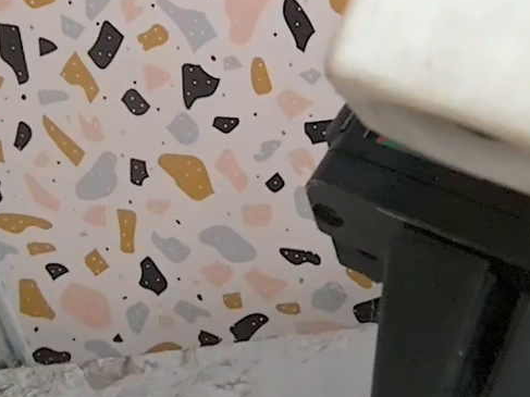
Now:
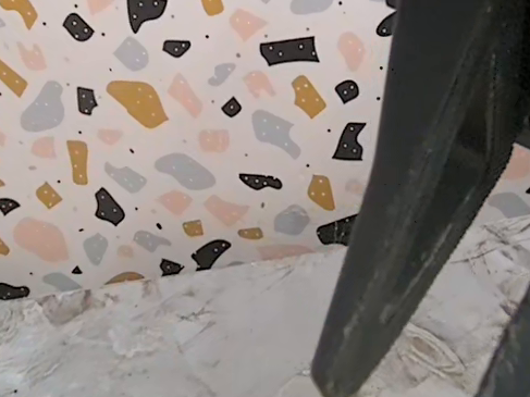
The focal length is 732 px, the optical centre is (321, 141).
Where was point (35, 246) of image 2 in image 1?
[79, 311]
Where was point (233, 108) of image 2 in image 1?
[276, 183]
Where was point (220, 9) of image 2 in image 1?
[268, 89]
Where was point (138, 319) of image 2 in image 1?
[176, 386]
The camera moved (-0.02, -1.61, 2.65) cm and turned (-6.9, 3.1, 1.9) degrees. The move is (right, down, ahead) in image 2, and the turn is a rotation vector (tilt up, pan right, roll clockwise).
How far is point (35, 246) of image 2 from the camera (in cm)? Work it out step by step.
Same point in image 1: (79, 311)
Lens distortion: small, but non-square pixels can throw off triangulation
Estimated depth ≈ 80.6 cm
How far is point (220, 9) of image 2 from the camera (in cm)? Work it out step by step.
Same point in image 1: (268, 89)
Lens distortion: small, but non-square pixels can throw off triangulation
Estimated depth ≈ 66.7 cm
